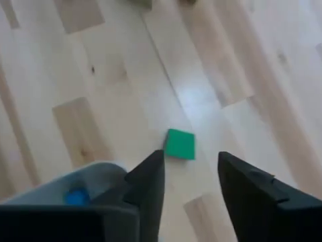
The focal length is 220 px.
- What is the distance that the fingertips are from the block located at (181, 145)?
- 12.8 centimeters
